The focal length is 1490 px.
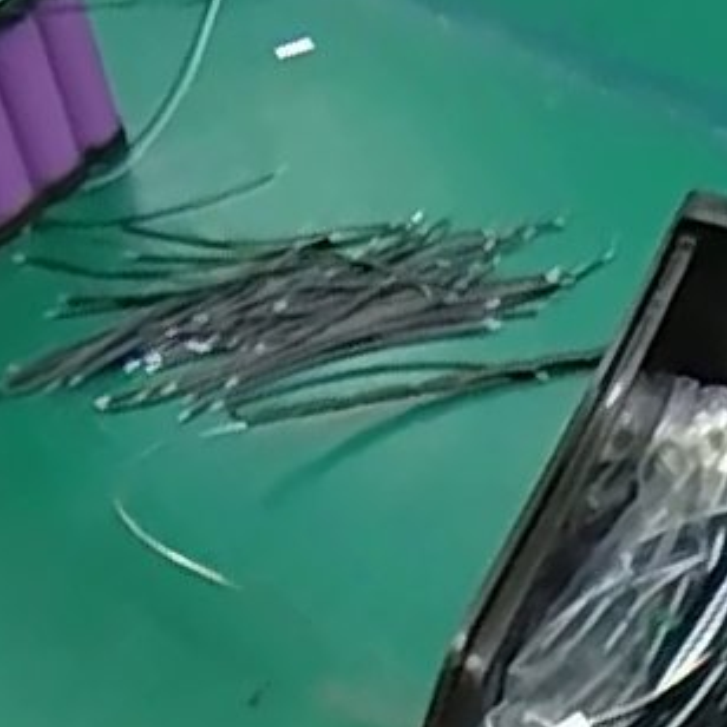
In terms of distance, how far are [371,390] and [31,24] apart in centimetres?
16.4

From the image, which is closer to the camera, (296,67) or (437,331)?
(437,331)

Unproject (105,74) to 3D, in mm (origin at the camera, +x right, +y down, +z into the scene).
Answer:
(-88, -99, 506)

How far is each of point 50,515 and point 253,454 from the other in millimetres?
57

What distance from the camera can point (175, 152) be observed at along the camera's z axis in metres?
0.535

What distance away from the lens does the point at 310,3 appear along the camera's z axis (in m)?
0.571

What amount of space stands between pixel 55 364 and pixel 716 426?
19.8 cm

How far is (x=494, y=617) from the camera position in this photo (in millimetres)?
283

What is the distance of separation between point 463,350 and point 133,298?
10.9 cm

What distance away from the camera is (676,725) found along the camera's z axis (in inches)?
11.40

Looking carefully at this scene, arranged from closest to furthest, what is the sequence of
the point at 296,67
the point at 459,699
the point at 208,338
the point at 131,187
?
the point at 459,699 → the point at 208,338 → the point at 131,187 → the point at 296,67

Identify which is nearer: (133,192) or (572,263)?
(572,263)

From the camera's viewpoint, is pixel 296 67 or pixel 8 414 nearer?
pixel 8 414

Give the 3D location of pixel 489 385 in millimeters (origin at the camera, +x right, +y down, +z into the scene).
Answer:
(36, 6, 428)

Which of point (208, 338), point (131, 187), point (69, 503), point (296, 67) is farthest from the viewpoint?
point (296, 67)

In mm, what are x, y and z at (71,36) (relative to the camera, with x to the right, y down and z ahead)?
(-95, -107, 484)

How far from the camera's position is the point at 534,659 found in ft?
0.949

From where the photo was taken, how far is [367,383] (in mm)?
431

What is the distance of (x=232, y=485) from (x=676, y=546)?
129mm

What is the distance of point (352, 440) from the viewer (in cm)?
42.3

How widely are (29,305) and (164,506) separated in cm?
9.9

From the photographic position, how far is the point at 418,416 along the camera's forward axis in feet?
1.394

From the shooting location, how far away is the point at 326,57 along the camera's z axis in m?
0.578
